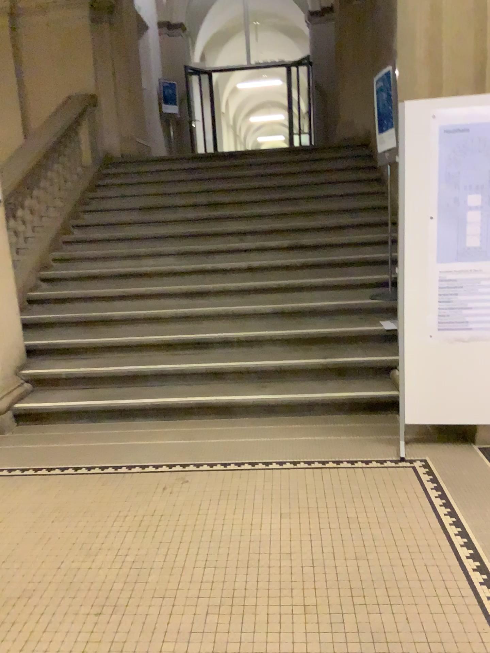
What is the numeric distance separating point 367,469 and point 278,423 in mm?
853

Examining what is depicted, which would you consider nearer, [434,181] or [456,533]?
[456,533]

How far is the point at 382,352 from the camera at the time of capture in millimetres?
4172

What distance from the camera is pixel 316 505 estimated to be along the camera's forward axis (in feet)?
8.65

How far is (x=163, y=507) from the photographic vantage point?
270 cm

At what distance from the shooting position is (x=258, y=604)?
2.01 meters

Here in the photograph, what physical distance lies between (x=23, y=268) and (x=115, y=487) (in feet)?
7.36

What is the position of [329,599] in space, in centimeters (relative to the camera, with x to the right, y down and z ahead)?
(32, 104, 201)

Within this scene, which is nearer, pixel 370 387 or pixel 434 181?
pixel 434 181

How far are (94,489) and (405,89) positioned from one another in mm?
2934

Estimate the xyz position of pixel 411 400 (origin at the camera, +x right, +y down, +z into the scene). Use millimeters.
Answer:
(978, 476, 3191)

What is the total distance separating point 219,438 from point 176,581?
1.36 metres

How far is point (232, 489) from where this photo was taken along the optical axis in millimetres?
2838

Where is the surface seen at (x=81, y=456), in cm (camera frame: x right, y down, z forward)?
(-99, 84, 333)

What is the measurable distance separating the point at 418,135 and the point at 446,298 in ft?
2.95

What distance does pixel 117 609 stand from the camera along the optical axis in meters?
2.02

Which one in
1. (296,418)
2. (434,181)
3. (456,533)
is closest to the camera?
(456,533)

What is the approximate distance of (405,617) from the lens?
1.90m

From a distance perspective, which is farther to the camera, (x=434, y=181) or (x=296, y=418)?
(x=296, y=418)

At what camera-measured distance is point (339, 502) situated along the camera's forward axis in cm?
265

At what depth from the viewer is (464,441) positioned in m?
3.23

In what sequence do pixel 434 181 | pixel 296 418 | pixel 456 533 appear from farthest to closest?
pixel 296 418 > pixel 434 181 > pixel 456 533

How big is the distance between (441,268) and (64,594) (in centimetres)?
241
